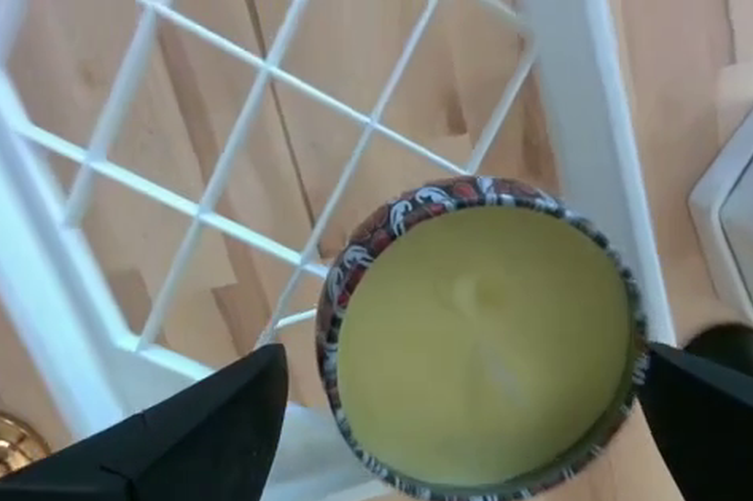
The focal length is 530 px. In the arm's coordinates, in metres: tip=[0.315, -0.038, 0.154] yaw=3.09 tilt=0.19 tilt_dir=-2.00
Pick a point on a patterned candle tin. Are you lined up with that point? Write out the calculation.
Patterned candle tin: pixel (479, 344)
Spot straight below the gripper: (476, 374)
Offset right in the picture ≈ 0.001 m
Offset up in the picture ≈ 0.007 m
Picture right, in the arm's axes = (cos(yaw), sin(yaw)) = (cos(3.09), sin(3.09)) = (-0.999, 0.052)
Picture up, in the arm's axes = (-sin(yaw), cos(yaw)) = (-0.052, -0.999)
Move = offset right · picture right + offset up · picture up = 0.001 · (-0.999, 0.052) + 0.007 · (-0.052, -0.999) = (-0.001, -0.007) m
Target = tip + move = (0.315, -0.038) + (-0.001, -0.007) = (0.314, -0.045) m
Length of the move = √((-0.001)² + (-0.007)²) = 0.007 m
Lined up (within 0.02 m)? 0.007 < 0.02, so yes
